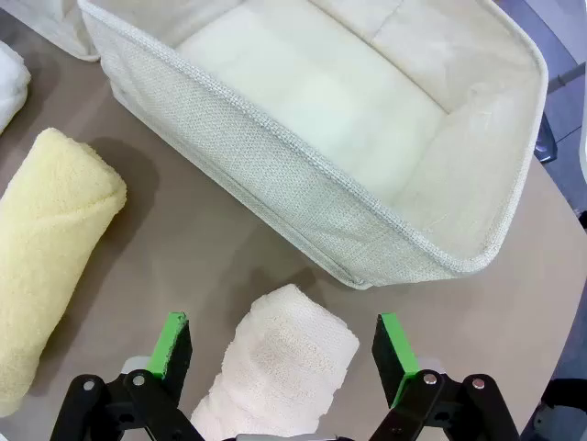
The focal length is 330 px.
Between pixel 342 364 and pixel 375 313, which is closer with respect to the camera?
pixel 342 364

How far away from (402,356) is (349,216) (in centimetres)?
7.0

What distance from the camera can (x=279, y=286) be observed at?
24.6cm

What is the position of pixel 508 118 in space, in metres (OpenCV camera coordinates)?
(0.152, -0.077, 0.194)

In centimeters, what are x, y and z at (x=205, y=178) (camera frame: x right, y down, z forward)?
(-6.7, -3.7, 24.5)

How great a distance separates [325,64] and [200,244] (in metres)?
0.189

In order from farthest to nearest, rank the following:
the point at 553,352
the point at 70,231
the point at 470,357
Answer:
the point at 553,352 → the point at 470,357 → the point at 70,231

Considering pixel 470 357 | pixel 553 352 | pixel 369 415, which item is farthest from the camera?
pixel 553 352

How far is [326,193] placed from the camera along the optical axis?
0.150 metres

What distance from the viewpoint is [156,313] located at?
0.742 feet

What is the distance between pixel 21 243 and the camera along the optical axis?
0.149m

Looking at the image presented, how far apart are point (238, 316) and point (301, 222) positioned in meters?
0.094

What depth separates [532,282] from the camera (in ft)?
0.991

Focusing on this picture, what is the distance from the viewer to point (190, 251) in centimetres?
23.7

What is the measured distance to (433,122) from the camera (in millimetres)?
290

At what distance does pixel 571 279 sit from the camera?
321 millimetres

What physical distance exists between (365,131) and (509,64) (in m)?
0.140

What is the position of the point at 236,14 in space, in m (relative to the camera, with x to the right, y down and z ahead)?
(-0.054, -0.197, 0.263)

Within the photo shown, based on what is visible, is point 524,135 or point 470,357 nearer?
point 524,135

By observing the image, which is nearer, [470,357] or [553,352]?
[470,357]

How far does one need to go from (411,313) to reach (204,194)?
194 mm

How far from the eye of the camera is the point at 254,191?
0.652ft

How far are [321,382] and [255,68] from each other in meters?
0.244
